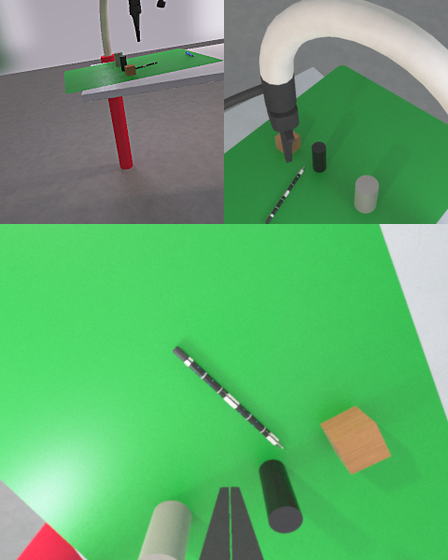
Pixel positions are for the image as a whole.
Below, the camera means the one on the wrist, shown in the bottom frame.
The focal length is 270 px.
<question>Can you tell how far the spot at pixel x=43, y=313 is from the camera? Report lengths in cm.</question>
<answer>Roughly 22.8 cm</answer>
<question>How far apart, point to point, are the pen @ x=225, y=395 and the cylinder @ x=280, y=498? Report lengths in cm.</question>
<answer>Roughly 9.9 cm</answer>
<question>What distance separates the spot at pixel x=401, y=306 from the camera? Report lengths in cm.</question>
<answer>Roughly 22.5 cm</answer>
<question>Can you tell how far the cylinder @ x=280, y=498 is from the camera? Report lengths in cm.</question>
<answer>Roughly 22.4 cm</answer>
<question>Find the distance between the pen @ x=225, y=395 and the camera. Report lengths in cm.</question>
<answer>Roughly 24.5 cm</answer>
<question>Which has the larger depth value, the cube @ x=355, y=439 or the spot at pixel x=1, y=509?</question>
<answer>The spot at pixel x=1, y=509</answer>
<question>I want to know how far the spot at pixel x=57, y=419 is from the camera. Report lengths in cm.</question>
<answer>Roughly 26.1 cm</answer>
